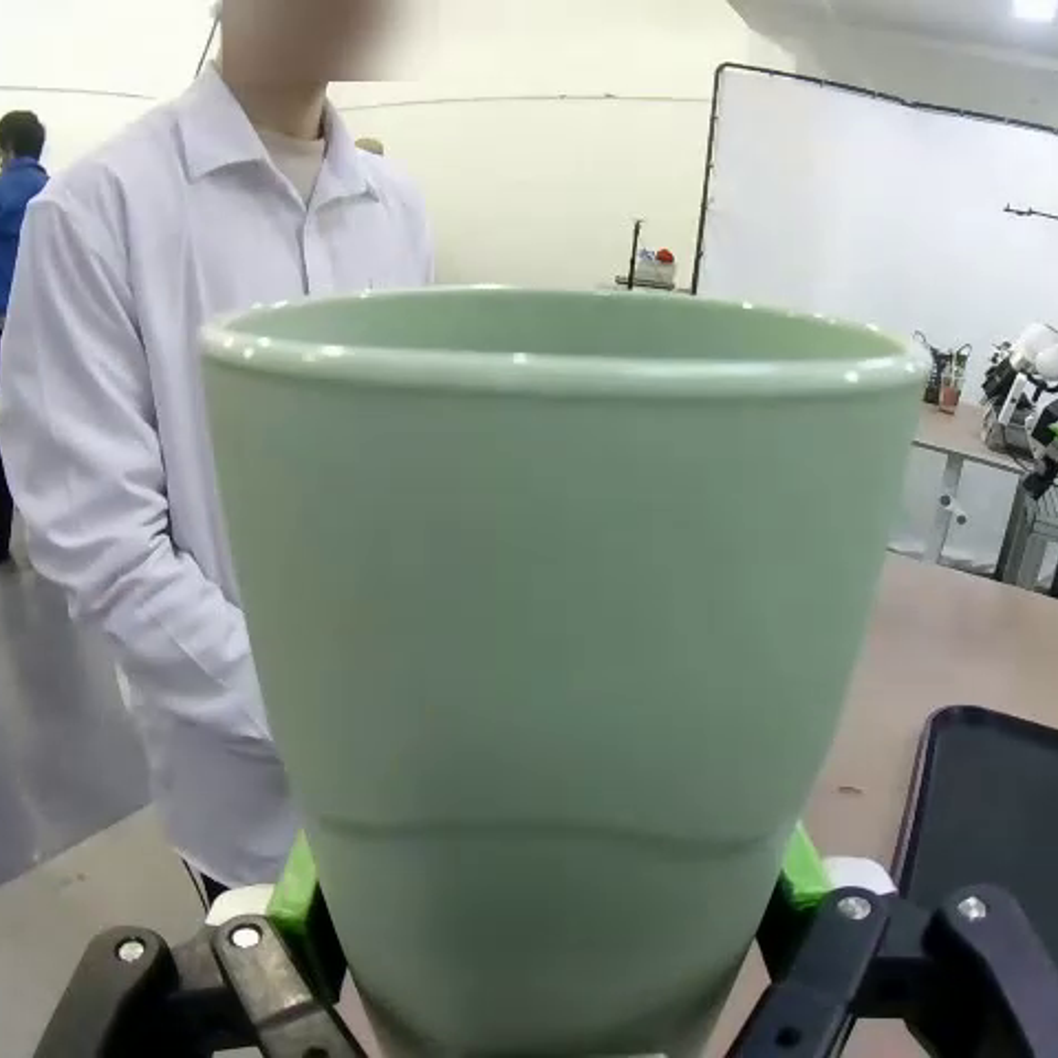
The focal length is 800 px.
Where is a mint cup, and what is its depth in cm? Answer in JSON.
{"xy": [558, 538], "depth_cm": 5.5}
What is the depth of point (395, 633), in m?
0.060
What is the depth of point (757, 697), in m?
0.066
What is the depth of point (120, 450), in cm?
50.1
